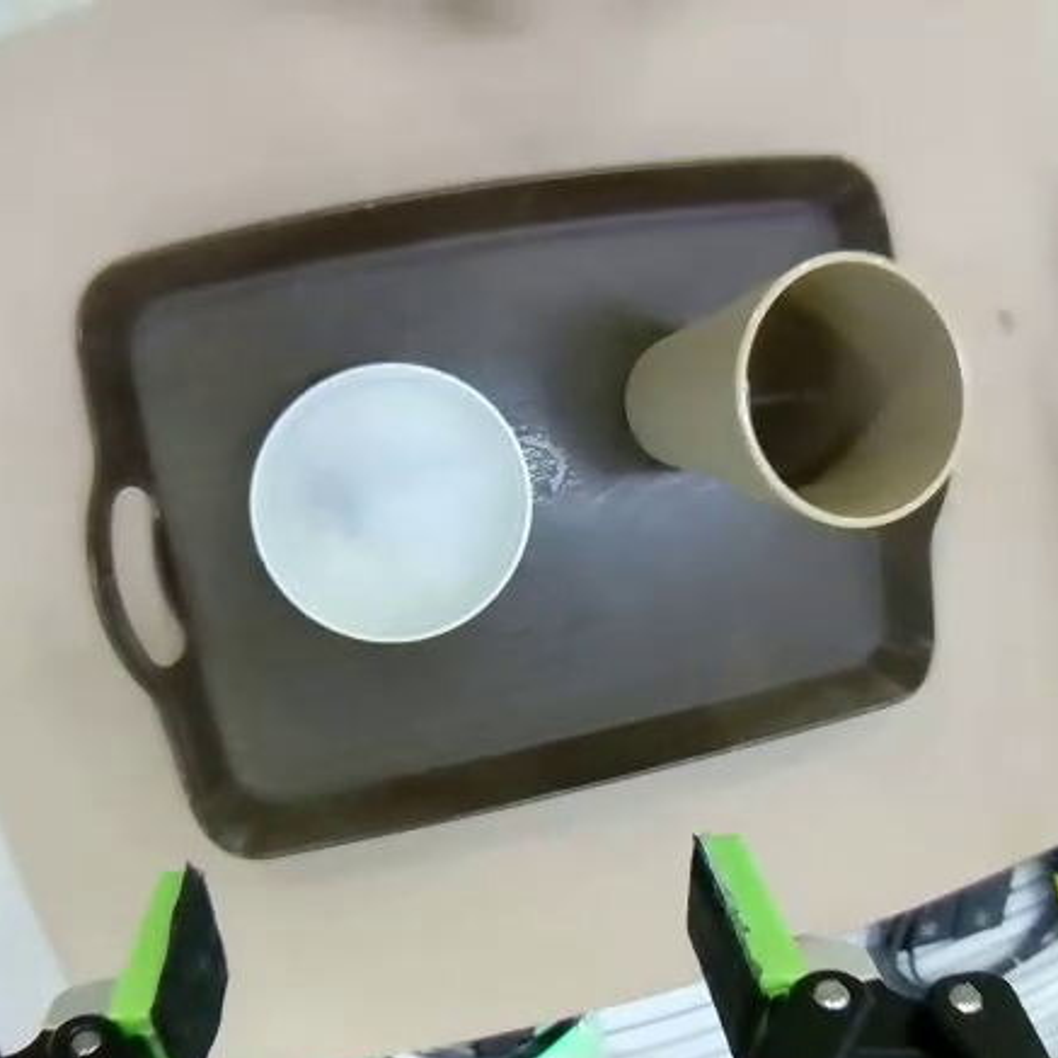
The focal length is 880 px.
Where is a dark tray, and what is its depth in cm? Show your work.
Position in the image: (674, 623)
Edges: (448, 191), (564, 790)
Apparent size = √((564 − 448)² + (790 − 191)²) = 610 px
True size ≈ 28.6 cm
Depth = focal length × true size ÷ apparent size = 880 × 28.6 ÷ 610 = 41.3 cm
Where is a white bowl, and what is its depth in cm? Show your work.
Position in the image: (388, 502)
Edges: (292, 602), (489, 405)
Apparent size = √((489 − 292)² + (602 − 405)²) = 279 px
True size ≈ 11.7 cm
Depth = focal length × true size ÷ apparent size = 880 × 11.7 ÷ 279 = 36.9 cm
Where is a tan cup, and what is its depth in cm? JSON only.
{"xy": [814, 393], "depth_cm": 36.2}
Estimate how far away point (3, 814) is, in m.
0.407
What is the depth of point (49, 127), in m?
0.344
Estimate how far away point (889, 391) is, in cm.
30.6
